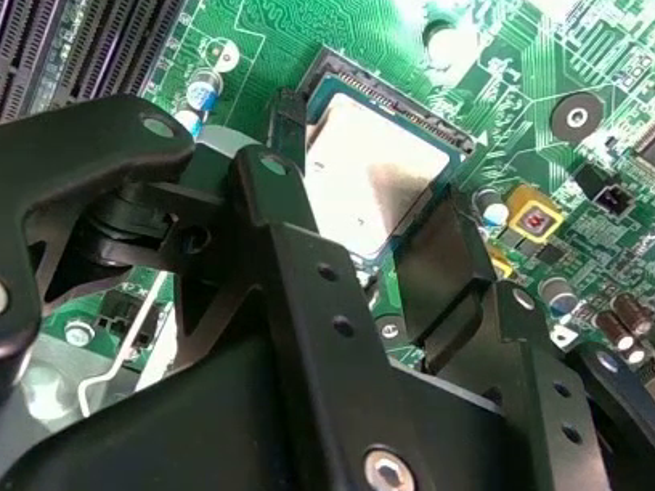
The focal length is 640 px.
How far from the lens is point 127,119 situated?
0.347ft

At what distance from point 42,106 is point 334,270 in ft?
0.278

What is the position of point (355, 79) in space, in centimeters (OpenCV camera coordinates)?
(0.6, -3.6, 14.0)

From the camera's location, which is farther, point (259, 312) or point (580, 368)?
point (580, 368)

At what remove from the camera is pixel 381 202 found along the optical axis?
15.7 centimetres

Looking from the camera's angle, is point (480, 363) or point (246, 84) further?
point (246, 84)

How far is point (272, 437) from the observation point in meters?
0.070

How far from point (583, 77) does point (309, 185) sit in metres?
0.066

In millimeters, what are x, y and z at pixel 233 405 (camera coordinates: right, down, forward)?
(-11, 18, 71)

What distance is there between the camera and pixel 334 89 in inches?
5.40

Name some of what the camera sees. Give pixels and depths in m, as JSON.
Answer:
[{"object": "cpu", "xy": [370, 170], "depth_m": 0.152}]

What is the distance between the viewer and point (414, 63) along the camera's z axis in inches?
5.55

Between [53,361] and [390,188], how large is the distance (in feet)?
0.383

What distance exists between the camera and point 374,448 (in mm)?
67

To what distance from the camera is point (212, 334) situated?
10.0 centimetres

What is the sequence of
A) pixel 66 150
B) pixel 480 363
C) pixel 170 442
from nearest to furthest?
1. pixel 170 442
2. pixel 66 150
3. pixel 480 363

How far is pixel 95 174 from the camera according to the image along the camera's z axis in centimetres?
9.1

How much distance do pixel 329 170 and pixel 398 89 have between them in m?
0.024
